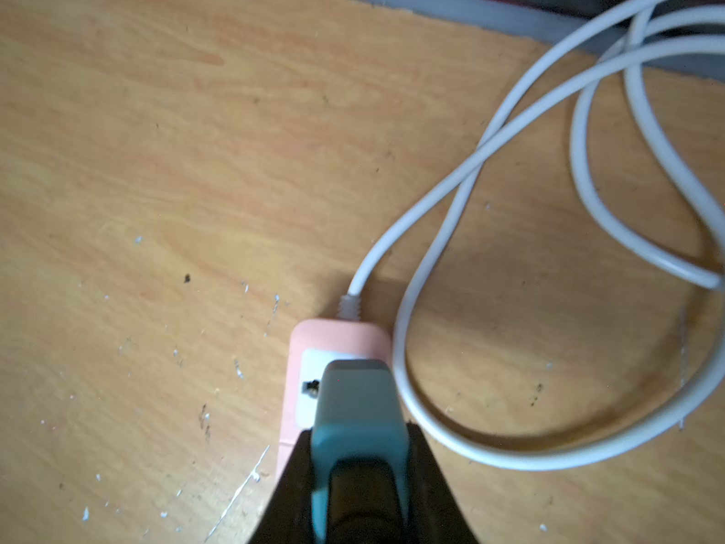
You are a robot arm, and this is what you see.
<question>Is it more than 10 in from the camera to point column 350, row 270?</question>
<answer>Nope</answer>
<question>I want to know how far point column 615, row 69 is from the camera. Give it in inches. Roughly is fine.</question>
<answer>The camera is 6 in from point column 615, row 69.</answer>
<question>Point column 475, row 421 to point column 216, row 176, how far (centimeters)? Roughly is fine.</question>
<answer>It's about 21 cm.</answer>
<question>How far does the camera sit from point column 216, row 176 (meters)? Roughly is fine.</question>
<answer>Depth: 0.20 m.</answer>
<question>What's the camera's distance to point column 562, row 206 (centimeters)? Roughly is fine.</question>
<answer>It's about 17 cm away.</answer>
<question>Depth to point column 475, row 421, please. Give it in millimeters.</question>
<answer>I'd say 162 mm.</answer>
